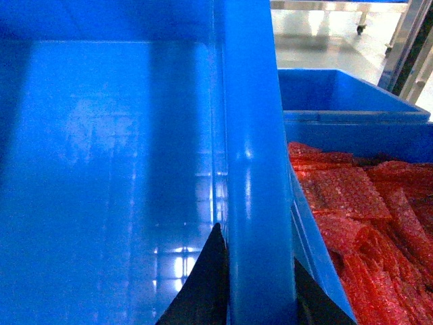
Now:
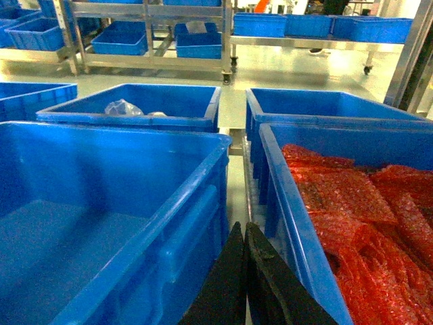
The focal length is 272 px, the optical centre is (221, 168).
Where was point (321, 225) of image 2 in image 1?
[326, 225]
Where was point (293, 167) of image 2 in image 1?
[298, 165]
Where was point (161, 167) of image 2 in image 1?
hidden
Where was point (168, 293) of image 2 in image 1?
hidden
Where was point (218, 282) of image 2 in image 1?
on the gripper
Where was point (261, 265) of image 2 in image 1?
on the gripper
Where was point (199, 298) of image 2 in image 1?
on the gripper
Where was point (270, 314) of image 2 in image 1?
on the gripper
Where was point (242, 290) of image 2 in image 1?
on the gripper
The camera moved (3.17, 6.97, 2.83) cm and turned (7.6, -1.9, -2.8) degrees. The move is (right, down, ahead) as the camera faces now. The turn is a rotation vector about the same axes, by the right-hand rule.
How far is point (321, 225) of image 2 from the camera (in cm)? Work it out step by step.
In image 1: (326, 225)
Lens distortion: small
With the camera's turn undone = (326, 225) rotated by (-7.6, 1.9, 2.8) degrees = (337, 271)
Parallax in y = 271 − 225 = 46 px
Pixels from centre = 271 − 168 = 103 px
Depth = (focal length × move down − pixels from centre × move ahead) ÷ parallax = (272 × 6.97 − 103 × 2.83) ÷ 46 = (1895.84 − 291.49) ÷ 46 = 1604.35 ÷ 46 = 34.9 cm
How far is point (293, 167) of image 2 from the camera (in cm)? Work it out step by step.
In image 1: (298, 165)
Lens distortion: small
With the camera's turn undone = (298, 165) rotated by (-7.6, 1.9, 2.8) degrees = (308, 205)
Parallax in y = 205 − 167 = 38 px
Pixels from centre = 205 − 168 = 37 px
Depth = (focal length × move down − pixels from centre × move ahead) ÷ parallax = (272 × 6.97 − 37 × 2.83) ÷ 38 = (1895.84 − 104.71) ÷ 38 = 1791.13 ÷ 38 = 47.1 cm
